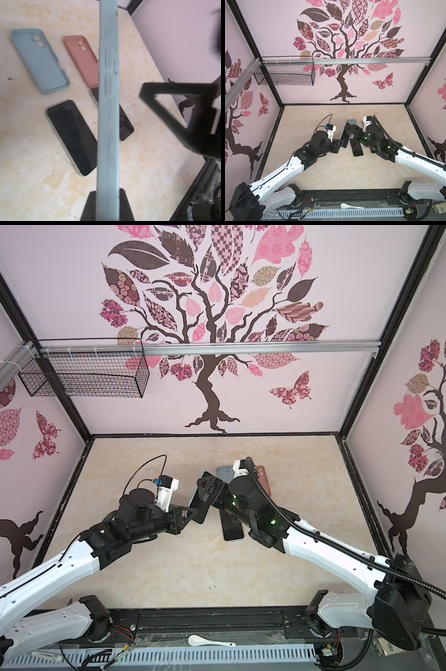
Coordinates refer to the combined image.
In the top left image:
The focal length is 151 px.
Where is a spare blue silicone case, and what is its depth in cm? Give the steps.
Position in the image: (39, 60)
Edge pixels: (22, 28), (57, 91)
Apparent size = √((57 − 22)² + (91 − 28)²) = 72 px
Actual size ≈ 15.5 cm
Depth = focal length × actual size ÷ apparent size = 151 × 15.5 ÷ 72 = 32.5 cm
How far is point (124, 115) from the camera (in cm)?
42.3
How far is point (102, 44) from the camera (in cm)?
8.1
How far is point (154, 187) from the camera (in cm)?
39.5
